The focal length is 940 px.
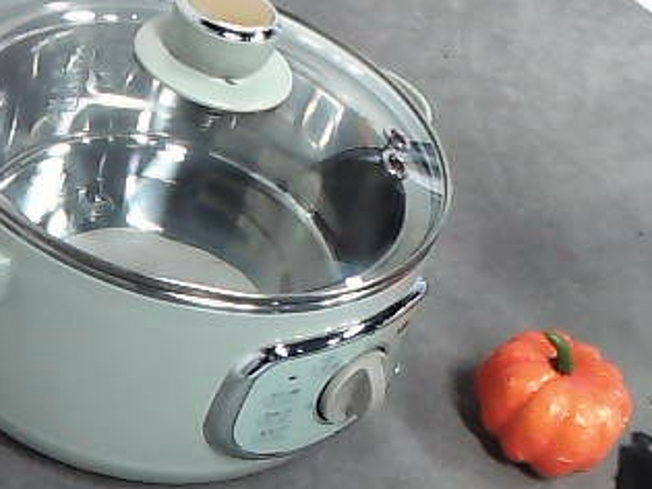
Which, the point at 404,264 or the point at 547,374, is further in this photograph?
the point at 547,374

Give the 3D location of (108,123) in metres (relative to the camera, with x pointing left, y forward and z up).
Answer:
(0.117, 0.505, 0.065)

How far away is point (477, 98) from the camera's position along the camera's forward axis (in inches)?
32.20

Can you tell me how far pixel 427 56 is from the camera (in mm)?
846

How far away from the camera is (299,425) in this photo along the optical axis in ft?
1.329

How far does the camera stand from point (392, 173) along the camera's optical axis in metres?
0.475

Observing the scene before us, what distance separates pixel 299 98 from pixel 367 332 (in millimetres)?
169

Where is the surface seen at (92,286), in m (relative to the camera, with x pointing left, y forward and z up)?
(0.087, 0.347, -0.016)

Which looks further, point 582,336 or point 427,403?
point 582,336

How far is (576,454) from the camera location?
49.5 cm

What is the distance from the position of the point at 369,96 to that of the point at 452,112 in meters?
0.296

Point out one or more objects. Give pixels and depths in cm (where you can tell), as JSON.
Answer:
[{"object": "pot", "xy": [106, 340], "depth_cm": 35.9}, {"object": "lid", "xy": [189, 123]}, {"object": "pumpkin", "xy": [553, 400], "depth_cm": 49.4}]

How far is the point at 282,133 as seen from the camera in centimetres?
51.9

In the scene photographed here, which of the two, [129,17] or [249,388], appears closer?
[249,388]

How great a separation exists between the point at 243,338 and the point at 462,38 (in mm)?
603

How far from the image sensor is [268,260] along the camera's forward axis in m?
0.540

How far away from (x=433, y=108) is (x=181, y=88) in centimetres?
42.1

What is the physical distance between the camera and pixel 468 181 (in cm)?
71.7
